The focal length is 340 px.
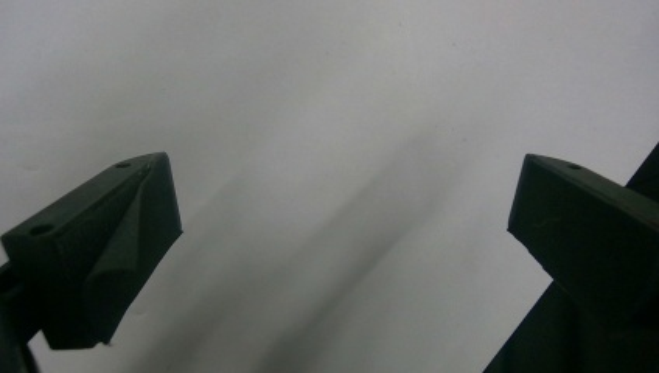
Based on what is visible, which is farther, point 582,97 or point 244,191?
point 582,97

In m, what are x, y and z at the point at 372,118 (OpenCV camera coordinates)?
(0.016, -0.026, 0.128)

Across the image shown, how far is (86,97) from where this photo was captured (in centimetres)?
10.8

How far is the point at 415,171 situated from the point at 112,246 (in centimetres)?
10.3

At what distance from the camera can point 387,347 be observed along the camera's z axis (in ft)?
0.422

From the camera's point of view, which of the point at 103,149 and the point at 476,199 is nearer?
the point at 103,149

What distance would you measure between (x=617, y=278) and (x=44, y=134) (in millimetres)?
151

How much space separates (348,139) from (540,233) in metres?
0.071

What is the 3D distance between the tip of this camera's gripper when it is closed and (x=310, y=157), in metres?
0.020

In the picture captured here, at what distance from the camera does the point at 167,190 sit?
0.254 ft

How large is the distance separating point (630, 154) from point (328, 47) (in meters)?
0.147

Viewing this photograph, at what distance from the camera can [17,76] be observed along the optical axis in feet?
0.341

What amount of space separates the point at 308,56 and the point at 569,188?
0.093m

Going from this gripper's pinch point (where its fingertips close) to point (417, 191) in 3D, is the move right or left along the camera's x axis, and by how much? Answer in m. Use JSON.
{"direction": "right", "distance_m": 0.030}

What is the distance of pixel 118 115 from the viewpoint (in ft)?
0.360

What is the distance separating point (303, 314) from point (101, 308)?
7.3 centimetres

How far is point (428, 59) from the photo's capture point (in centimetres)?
13.4

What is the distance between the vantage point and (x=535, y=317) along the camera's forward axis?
0.475 feet

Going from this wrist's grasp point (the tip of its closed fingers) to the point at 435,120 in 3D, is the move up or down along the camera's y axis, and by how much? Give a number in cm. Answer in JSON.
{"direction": "up", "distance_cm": 2.2}

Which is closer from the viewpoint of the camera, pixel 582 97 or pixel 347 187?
pixel 347 187

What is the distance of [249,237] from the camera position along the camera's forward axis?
118 millimetres

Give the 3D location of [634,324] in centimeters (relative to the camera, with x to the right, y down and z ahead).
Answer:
(5.3, 2.4, 5.8)

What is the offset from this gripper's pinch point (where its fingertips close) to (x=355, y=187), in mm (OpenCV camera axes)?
(5, 5, 19)

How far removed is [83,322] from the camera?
5.8 cm

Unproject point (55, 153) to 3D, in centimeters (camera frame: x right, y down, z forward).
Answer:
(-8.7, -1.1, 10.6)
